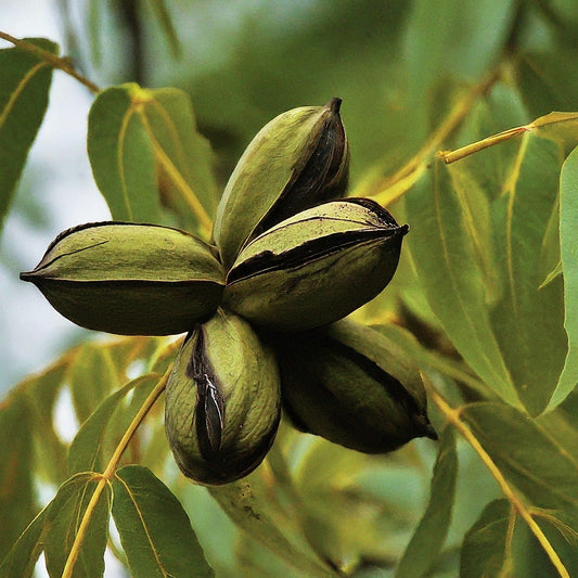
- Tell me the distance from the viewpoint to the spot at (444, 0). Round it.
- The depth is 50 centimeters.
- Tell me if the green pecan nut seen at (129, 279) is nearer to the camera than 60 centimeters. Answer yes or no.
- yes
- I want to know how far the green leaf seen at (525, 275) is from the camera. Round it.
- Somewhere near 41 centimeters.
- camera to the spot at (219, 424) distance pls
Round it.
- Looks like 35 centimeters.
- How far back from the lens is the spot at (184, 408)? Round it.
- 35 centimeters, roughly.
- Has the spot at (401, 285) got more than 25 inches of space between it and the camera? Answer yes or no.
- no
